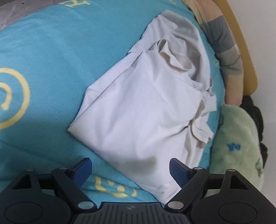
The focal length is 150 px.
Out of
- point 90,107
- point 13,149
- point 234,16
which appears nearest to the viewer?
point 13,149

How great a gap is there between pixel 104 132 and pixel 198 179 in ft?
0.396

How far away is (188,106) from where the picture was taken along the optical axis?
23.6 centimetres

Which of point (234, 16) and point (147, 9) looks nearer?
point (147, 9)

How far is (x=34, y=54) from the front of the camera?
144 mm

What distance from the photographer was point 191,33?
0.297 meters

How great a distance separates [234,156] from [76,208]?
542 mm

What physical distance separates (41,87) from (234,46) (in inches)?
32.77

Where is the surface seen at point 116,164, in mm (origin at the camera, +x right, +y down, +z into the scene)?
(-28, 68, 189)

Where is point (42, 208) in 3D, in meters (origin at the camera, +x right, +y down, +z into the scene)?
(-0.041, 0.040, 0.047)

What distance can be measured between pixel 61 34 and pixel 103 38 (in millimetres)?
70

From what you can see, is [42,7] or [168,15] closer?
[168,15]

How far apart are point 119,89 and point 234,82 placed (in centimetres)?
71.9

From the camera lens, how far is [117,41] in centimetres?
23.9

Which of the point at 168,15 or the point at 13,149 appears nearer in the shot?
the point at 13,149

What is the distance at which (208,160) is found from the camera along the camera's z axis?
493 millimetres

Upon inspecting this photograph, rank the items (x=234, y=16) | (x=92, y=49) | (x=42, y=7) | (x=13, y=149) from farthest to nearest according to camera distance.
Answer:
(x=234, y=16)
(x=42, y=7)
(x=92, y=49)
(x=13, y=149)

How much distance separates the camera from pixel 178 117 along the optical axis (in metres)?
0.227

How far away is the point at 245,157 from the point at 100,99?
51.6cm

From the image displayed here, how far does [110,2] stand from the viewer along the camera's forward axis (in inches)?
9.71

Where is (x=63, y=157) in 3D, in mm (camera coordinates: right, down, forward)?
(-85, 51, 157)

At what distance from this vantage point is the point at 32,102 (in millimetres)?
139

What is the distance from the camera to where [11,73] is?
4.86 inches
